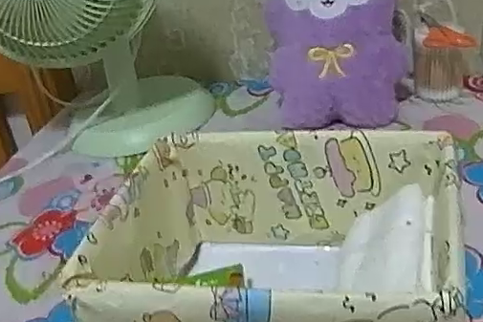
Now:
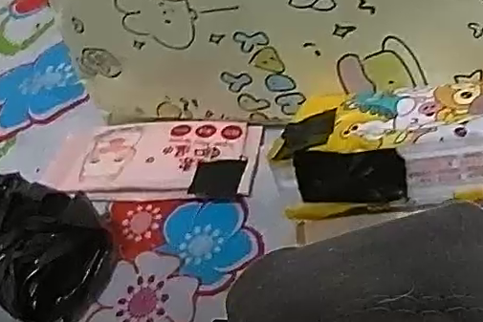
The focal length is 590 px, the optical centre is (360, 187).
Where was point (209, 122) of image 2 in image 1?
out of view
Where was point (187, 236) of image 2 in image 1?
out of view
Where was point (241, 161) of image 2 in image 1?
out of view
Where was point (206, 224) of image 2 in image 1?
out of view
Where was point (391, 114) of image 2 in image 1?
out of view
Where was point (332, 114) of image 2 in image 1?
out of view
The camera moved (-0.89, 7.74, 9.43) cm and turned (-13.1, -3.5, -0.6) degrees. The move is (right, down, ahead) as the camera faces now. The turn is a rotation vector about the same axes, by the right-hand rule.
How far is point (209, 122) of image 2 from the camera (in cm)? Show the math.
Same point in image 1: out of view, so can't triangulate
Depth: about 23.3 cm
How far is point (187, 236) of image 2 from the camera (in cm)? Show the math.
Same point in image 1: out of view, so can't triangulate
Depth: about 20.1 cm
